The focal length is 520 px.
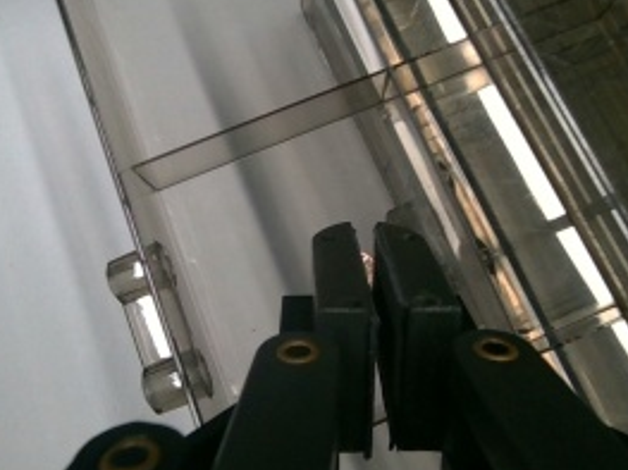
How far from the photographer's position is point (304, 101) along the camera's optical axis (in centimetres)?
21.3

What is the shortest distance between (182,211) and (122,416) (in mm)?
78

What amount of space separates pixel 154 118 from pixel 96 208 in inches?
1.70

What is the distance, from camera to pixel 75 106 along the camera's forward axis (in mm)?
212

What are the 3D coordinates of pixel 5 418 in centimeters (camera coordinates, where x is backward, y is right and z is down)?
(-18.6, -11.0, 6.6)

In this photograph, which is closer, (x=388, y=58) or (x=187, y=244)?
(x=388, y=58)

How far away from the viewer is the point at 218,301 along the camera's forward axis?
0.642 ft

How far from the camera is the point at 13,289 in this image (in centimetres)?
19.5

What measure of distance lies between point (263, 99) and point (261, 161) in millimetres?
27

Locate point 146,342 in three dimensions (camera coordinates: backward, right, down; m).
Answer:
(-0.113, -0.036, 0.023)

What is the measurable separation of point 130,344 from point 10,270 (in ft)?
0.179

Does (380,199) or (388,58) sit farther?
(380,199)

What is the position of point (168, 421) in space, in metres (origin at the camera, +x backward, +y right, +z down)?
(-0.187, -0.052, 0.067)

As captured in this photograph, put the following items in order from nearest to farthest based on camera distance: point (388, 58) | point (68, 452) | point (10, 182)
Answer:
point (388, 58) < point (68, 452) < point (10, 182)

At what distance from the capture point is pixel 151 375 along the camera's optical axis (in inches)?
4.27

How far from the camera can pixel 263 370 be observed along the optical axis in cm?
6.6

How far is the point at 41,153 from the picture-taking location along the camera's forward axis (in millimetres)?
207

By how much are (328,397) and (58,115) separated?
0.195 meters

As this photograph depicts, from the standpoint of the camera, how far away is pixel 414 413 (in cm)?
7.9

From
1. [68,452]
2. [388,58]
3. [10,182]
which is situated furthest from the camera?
[10,182]

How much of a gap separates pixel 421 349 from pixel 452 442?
0.044ft

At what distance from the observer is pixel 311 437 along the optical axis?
0.182 feet
